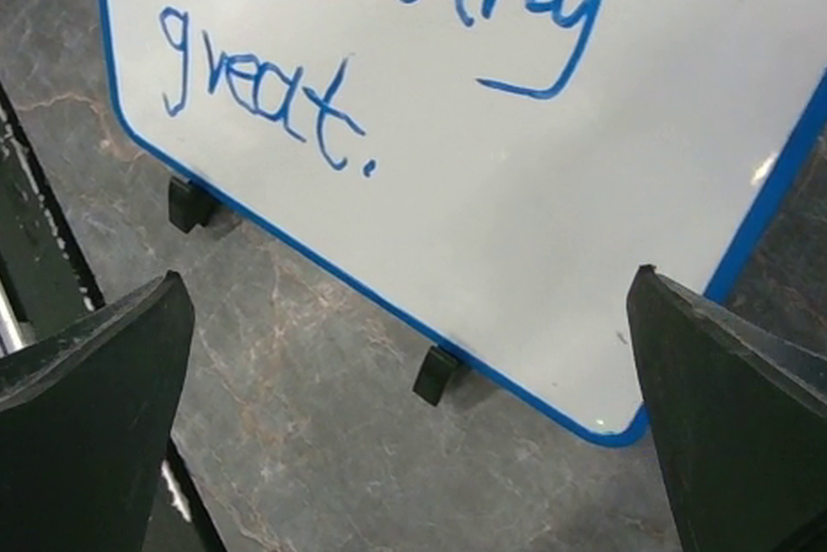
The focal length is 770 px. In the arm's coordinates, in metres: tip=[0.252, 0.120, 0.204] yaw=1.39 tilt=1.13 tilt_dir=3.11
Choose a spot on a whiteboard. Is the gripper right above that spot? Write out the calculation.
Whiteboard: at (492, 15)
Going straight down, the gripper lands at: (533, 331)
Error right in the picture ≈ 0.003 m
Error up in the picture ≈ 0.092 m
Picture right, in the arm's axes = (cos(yaw), sin(yaw)) = (cos(1.39), sin(1.39)) = (0.180, 0.984)
Picture up, in the arm's axes = (-sin(yaw), cos(yaw)) = (-0.984, 0.180)
Move = error right × picture right + error up × picture up = 0.003 × (0.180, 0.984) + 0.092 × (-0.984, 0.180) = (-0.090, 0.020) m
New position = tip + move = (0.252, 0.120) + (-0.090, 0.020) = (0.162, 0.140) m
Distance to move = √((-0.090)² + 0.020²) = 0.092 m
Lined up (within 0.02 m)? 0.092 ≥ 0.02, so no
